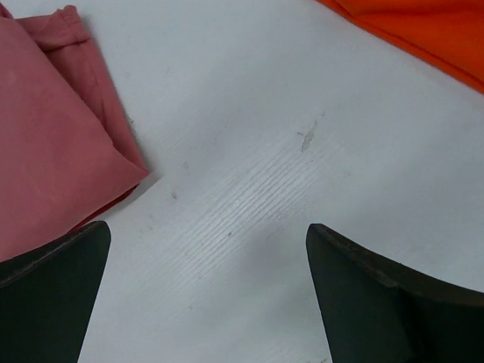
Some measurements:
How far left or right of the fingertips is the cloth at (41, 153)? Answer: Left: 14.5 cm
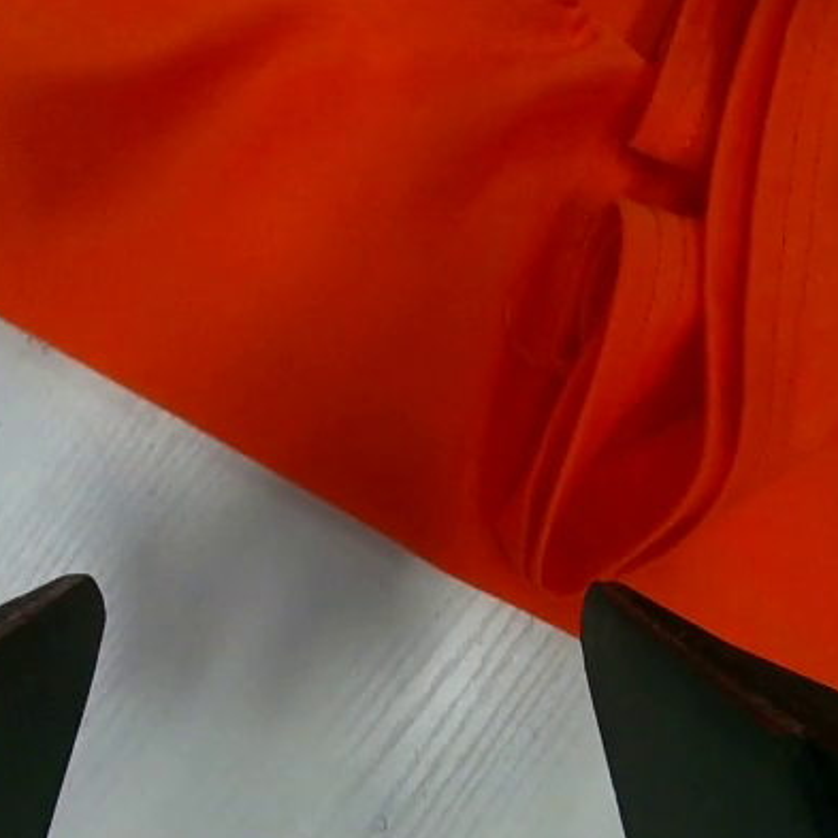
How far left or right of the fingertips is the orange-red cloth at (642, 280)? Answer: Right: 6.5 cm
